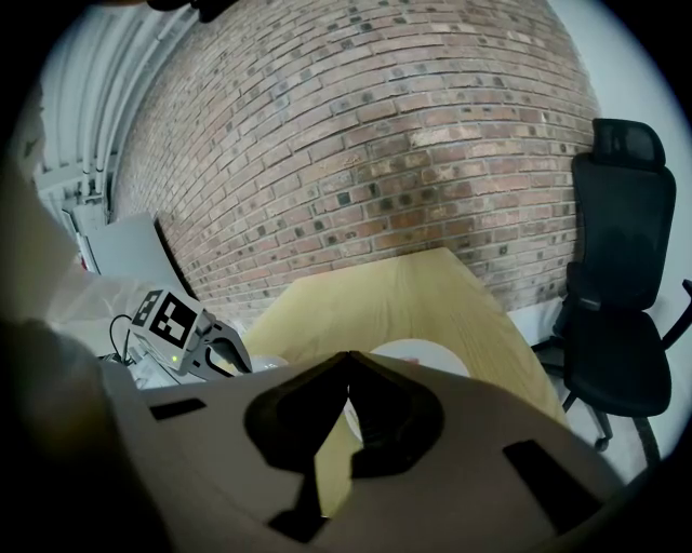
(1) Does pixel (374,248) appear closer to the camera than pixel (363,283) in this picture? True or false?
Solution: False
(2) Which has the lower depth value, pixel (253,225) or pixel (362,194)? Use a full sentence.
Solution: Between pixel (253,225) and pixel (362,194), the one more in the foreground is pixel (362,194).
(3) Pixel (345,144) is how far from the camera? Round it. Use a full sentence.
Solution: In this image, the depth of pixel (345,144) is roughly 17 inches.
